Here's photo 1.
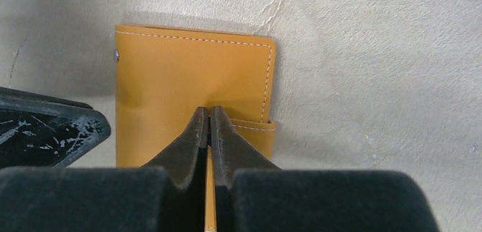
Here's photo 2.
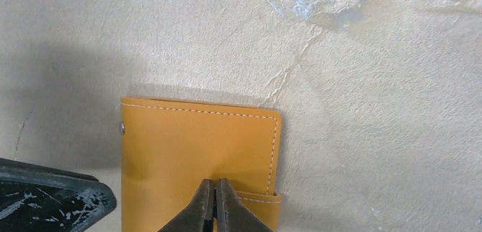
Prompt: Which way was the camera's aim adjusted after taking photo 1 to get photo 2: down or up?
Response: up

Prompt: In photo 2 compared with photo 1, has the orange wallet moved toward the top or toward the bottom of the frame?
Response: toward the bottom

